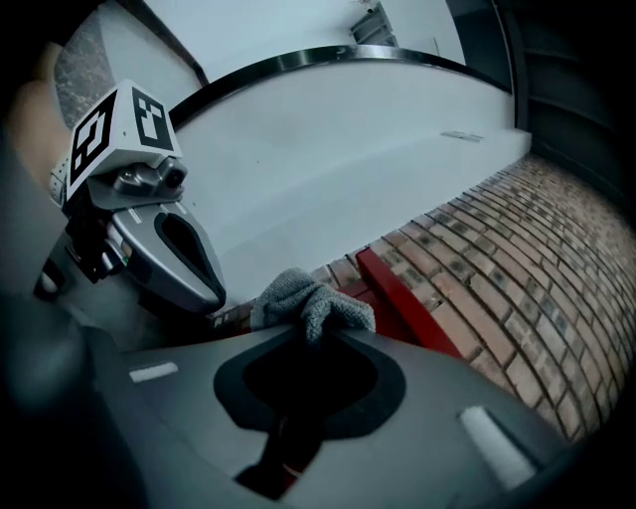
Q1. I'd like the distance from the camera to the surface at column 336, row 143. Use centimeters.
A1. 37.8 centimeters

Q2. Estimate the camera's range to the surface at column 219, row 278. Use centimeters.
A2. 12.0 centimeters

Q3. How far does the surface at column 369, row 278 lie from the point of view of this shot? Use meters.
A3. 0.121 meters

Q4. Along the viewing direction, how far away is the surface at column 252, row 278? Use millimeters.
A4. 394 millimeters

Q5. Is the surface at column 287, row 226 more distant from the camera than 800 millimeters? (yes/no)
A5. no

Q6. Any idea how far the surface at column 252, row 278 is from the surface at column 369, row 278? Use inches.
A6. 13.9 inches

